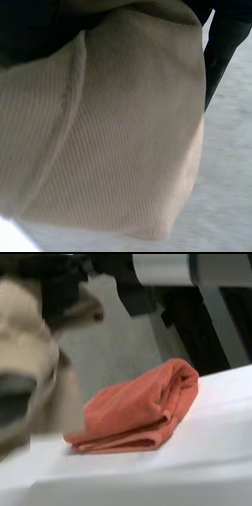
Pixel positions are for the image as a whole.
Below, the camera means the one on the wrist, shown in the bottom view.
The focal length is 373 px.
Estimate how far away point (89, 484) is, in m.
0.564
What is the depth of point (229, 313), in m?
1.651
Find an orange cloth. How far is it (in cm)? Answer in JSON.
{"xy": [137, 407], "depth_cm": 58.8}
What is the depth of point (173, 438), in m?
0.575
